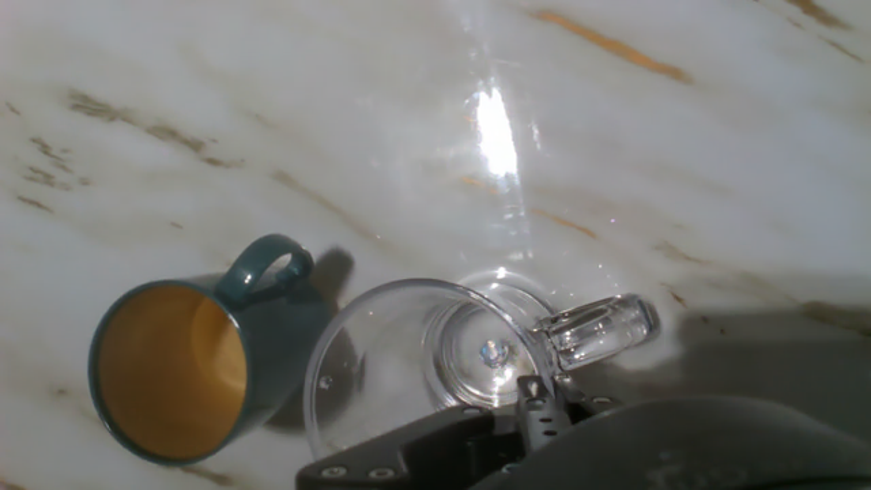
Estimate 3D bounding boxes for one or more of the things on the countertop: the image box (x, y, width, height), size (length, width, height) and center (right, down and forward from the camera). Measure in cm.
- green ceramic mug: [88, 234, 243, 230], [10.1, 8.1, 10.6], [-9.9, 5.1, 32.4] cm

